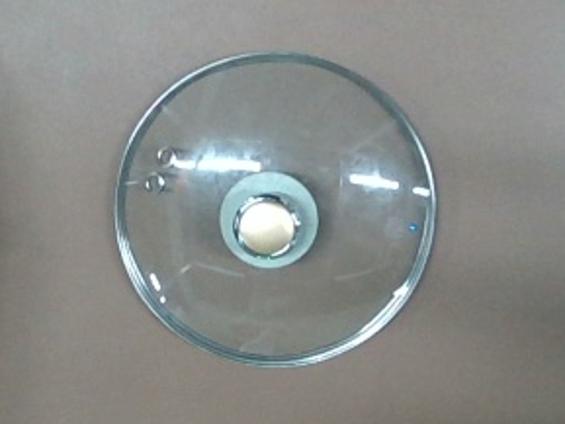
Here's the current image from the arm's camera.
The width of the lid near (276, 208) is 24.3 centimetres.
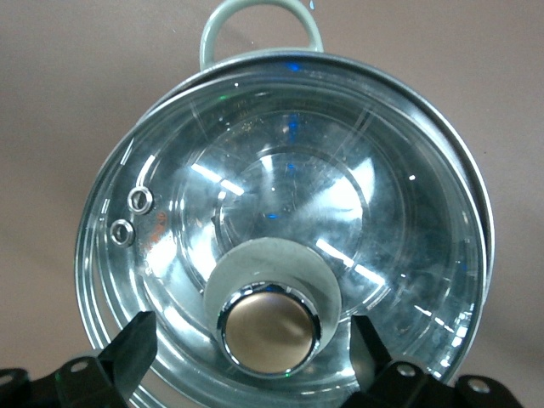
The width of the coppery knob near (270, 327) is 3.7 centimetres.
